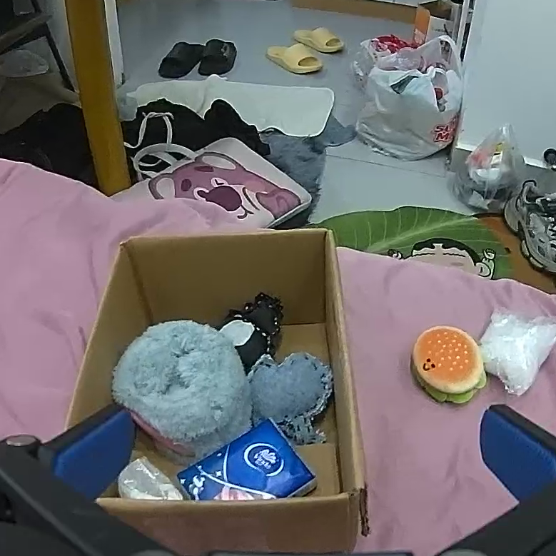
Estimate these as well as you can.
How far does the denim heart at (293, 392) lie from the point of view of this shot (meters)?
0.335 meters
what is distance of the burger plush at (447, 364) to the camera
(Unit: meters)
0.365 meters
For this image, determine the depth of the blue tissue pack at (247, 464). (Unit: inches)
11.8 inches
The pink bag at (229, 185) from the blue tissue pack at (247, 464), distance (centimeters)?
87.7 centimeters
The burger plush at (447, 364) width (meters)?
0.053 meters
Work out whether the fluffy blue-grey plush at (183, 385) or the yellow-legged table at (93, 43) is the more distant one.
the yellow-legged table
